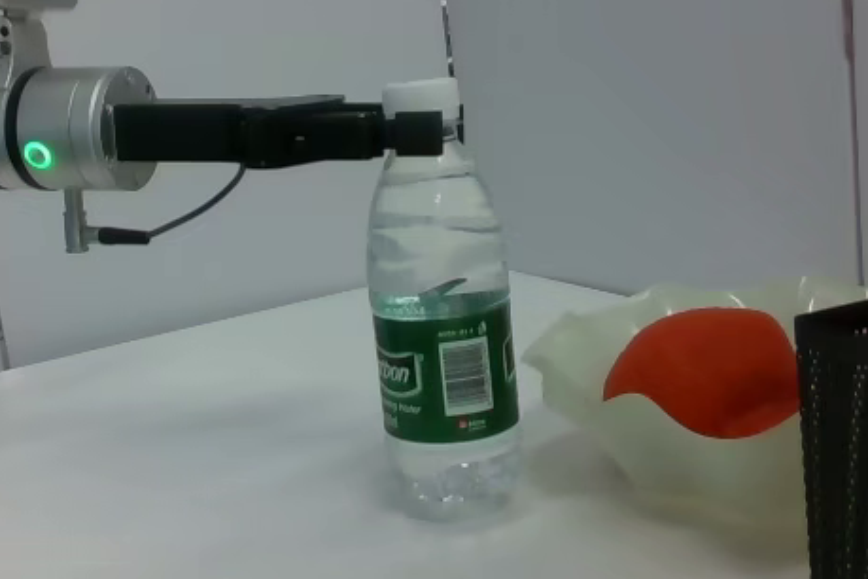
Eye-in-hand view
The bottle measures 57 mm across.
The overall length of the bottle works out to 182 mm.
